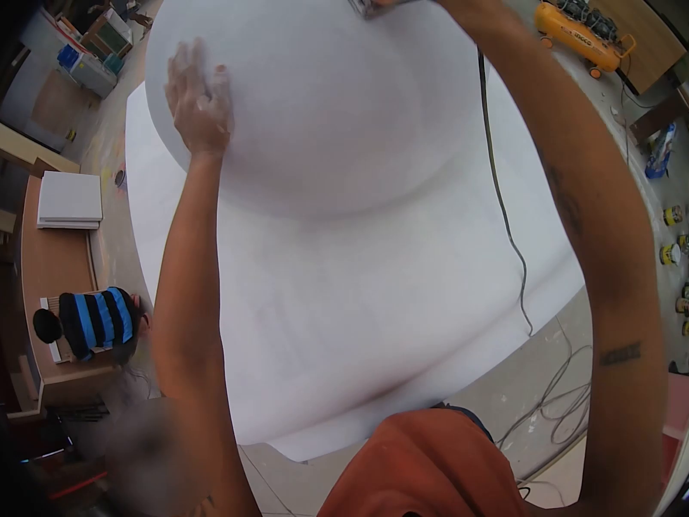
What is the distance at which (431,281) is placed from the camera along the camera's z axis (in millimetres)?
551

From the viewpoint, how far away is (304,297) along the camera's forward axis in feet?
1.784

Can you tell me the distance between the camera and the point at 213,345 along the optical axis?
0.244m

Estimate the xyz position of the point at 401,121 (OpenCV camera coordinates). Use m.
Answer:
(0.078, -0.194, 0.333)

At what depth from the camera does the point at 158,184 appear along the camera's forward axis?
0.709 meters

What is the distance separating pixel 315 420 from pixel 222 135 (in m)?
0.664

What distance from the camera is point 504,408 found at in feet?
3.878

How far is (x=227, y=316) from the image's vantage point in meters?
0.538

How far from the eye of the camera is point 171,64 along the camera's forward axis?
0.228m

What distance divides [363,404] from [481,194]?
592mm

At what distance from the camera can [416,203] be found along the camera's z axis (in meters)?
0.506

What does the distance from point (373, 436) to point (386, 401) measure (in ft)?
1.105

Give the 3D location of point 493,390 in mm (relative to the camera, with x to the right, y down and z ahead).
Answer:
(838, 781, 1212)

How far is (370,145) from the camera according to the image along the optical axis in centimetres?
37.7

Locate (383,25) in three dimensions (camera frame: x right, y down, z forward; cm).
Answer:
(3.9, -27.3, 21.8)
